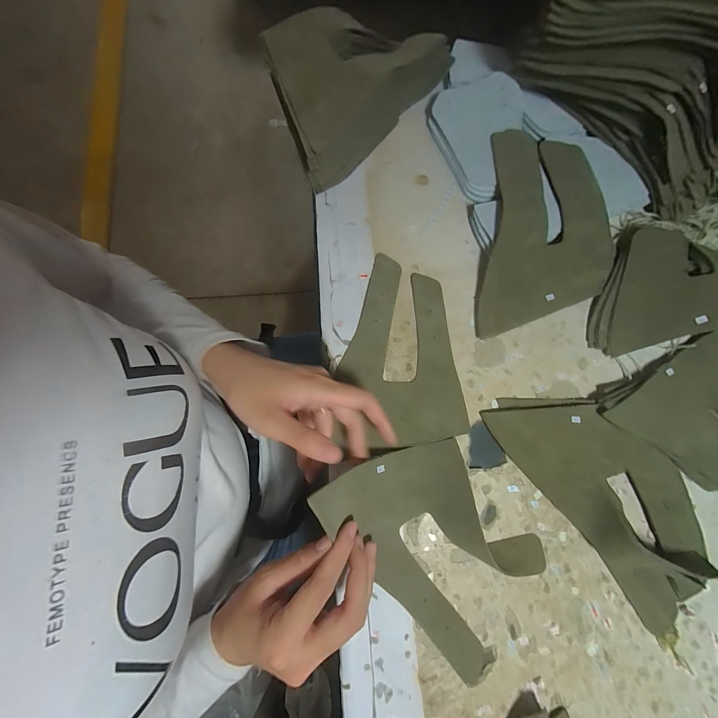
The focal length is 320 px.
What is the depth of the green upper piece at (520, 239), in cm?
32.3
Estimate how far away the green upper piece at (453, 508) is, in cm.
24.5
